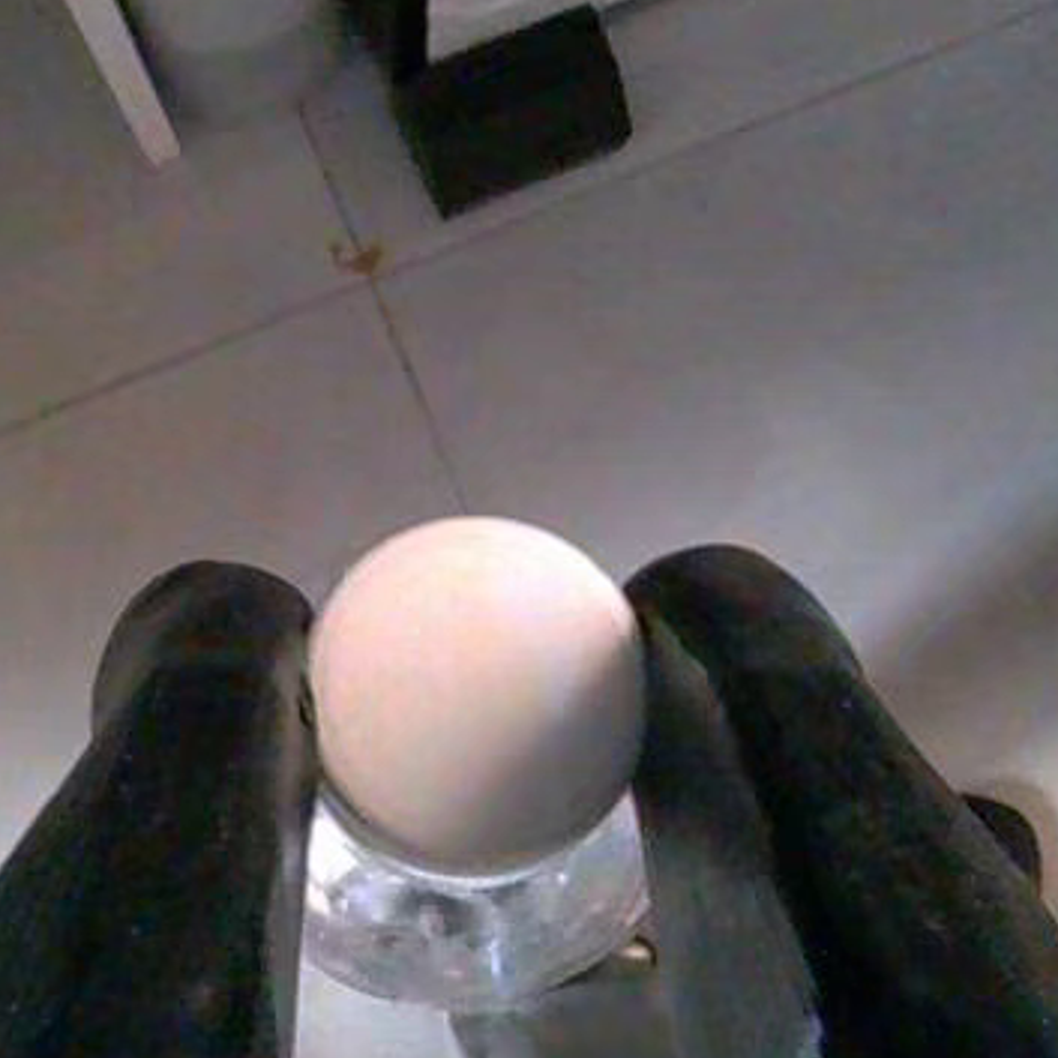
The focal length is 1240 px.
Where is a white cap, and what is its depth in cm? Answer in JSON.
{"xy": [475, 645], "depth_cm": 9.2}
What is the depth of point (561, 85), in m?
0.656
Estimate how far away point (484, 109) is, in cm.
65.7
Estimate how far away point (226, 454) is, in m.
0.674
